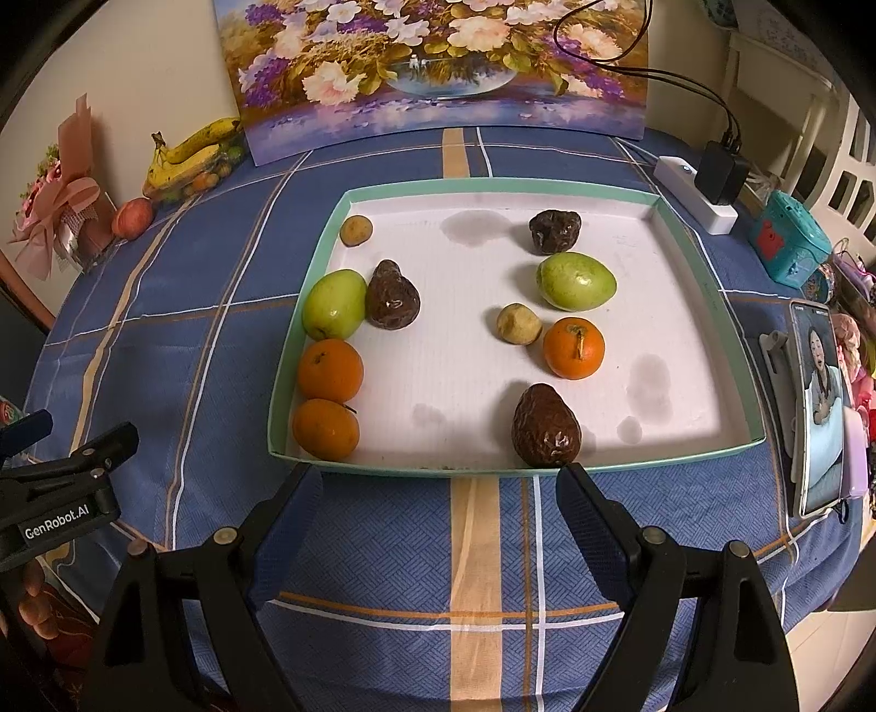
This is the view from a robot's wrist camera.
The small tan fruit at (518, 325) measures 2.6 cm across.
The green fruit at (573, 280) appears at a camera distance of 18.2 cm.
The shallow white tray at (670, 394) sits 17.6 cm from the camera.
